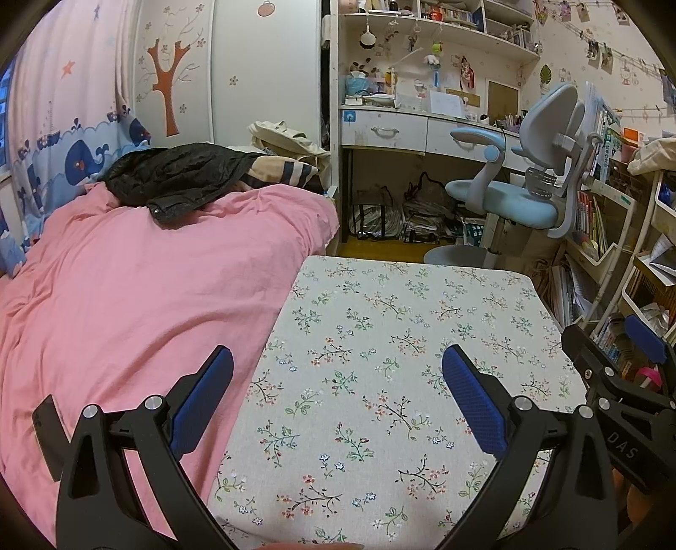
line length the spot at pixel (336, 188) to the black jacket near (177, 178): 686 millimetres
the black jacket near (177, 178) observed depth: 679 millimetres
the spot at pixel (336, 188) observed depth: 1132 millimetres
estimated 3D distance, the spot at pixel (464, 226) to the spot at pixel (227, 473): 1627 millimetres
